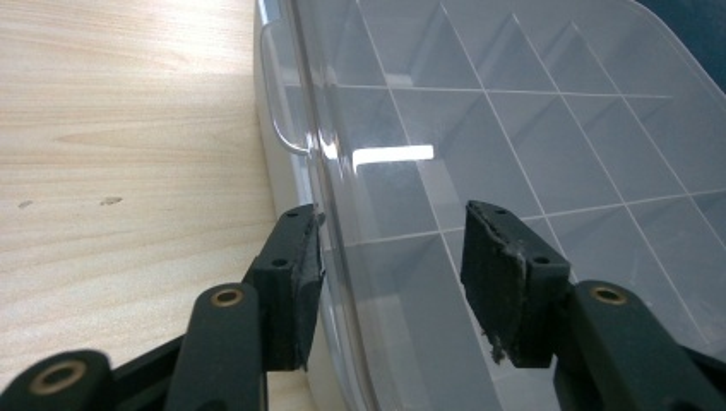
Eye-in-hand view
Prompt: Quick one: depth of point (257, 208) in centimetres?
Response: 20.0

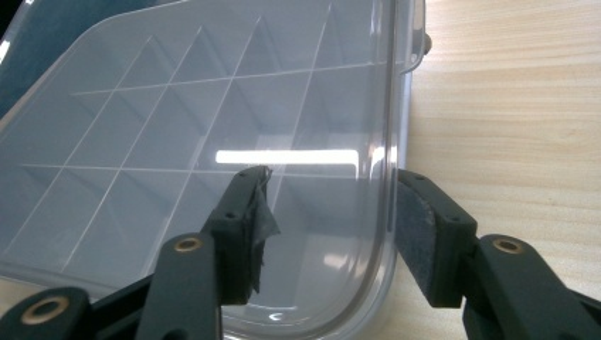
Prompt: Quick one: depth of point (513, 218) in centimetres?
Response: 17.7

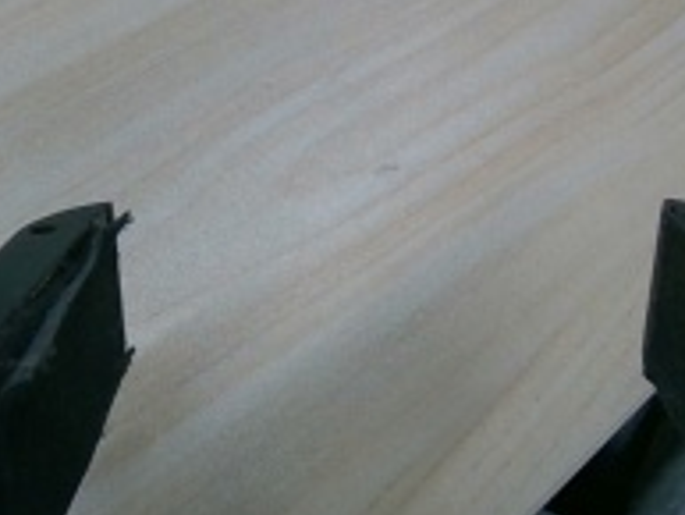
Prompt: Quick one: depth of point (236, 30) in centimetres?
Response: 14.6

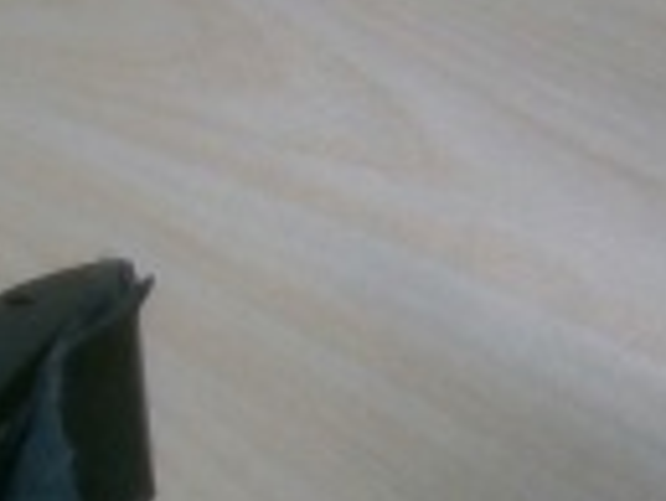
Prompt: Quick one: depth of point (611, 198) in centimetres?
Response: 14.1

